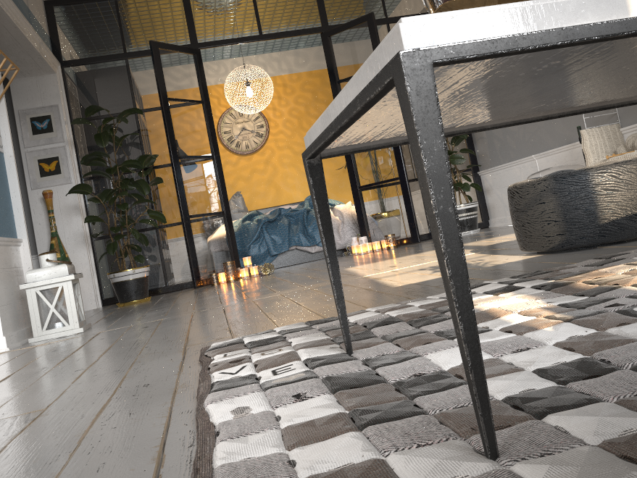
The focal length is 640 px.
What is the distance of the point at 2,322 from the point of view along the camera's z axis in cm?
335

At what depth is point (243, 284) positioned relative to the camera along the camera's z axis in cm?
513

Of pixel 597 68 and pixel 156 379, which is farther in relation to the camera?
pixel 156 379

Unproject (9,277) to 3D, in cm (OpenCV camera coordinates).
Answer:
(-172, 21, 359)

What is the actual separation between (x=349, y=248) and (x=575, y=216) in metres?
4.08

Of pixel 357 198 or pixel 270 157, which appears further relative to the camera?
pixel 270 157

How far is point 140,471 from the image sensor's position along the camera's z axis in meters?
0.94

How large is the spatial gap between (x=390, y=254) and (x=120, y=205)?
2290 millimetres

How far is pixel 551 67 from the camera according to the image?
0.91 m

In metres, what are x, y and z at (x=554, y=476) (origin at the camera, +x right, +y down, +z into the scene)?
(0.22, 0.23, 0.63)

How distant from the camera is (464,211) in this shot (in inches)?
242

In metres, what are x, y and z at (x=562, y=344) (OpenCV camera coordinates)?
(0.42, 0.18, 1.13)

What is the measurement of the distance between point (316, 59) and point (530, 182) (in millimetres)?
6877

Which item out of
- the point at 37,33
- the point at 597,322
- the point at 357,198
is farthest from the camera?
the point at 357,198

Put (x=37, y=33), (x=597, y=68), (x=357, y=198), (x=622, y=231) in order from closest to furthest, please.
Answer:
(x=597, y=68)
(x=622, y=231)
(x=37, y=33)
(x=357, y=198)

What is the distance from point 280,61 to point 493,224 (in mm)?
4168

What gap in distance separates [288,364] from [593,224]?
5.85 ft

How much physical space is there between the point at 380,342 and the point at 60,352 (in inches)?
71.9

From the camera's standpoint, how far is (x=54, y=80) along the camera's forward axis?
591 centimetres

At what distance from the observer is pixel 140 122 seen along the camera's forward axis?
6.18 metres

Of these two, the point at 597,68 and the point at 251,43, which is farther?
the point at 251,43

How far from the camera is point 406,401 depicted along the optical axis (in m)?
0.97

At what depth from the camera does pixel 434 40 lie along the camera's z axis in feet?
2.31
